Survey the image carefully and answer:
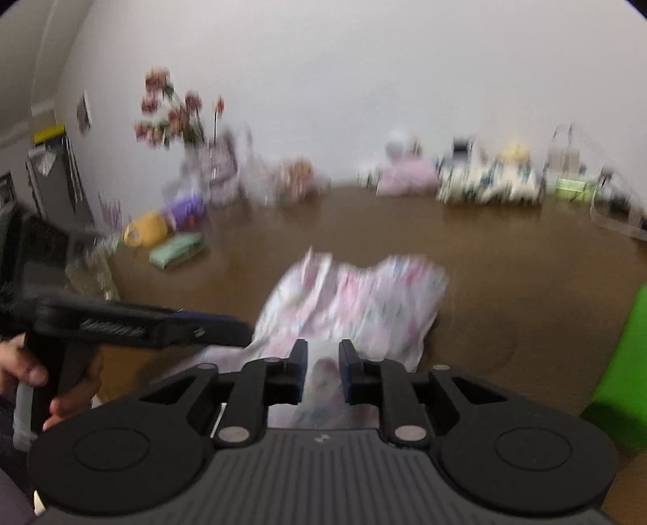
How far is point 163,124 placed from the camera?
2.972 ft

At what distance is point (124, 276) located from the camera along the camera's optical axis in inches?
23.28

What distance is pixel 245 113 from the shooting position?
927 millimetres

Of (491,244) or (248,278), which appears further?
(248,278)

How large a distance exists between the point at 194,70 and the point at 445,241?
1.173 m

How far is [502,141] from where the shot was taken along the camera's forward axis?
1.901 feet

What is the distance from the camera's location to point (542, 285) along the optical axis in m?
0.253

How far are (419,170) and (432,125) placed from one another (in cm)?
16.2

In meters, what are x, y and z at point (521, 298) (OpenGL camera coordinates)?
(0.191, -0.023, -0.246)

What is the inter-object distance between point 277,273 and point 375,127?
1.809 ft

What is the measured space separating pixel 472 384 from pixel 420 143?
2.475 ft

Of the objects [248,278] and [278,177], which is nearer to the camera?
[248,278]

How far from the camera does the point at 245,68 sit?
830mm

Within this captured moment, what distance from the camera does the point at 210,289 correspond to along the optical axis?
417 millimetres

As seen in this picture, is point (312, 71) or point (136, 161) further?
point (136, 161)

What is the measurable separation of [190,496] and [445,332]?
0.778 ft

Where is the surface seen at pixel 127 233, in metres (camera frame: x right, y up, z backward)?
(-0.620, 0.131, -0.804)

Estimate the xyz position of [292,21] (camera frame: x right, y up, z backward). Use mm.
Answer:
(-93, 762, -664)

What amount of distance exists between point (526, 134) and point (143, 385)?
84.6cm

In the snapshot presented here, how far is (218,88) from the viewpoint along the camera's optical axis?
36.44 inches

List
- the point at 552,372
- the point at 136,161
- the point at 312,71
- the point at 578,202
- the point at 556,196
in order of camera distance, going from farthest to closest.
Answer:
1. the point at 136,161
2. the point at 312,71
3. the point at 556,196
4. the point at 578,202
5. the point at 552,372

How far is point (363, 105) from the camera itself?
2.373ft

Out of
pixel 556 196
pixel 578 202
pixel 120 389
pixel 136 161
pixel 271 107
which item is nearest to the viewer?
pixel 120 389
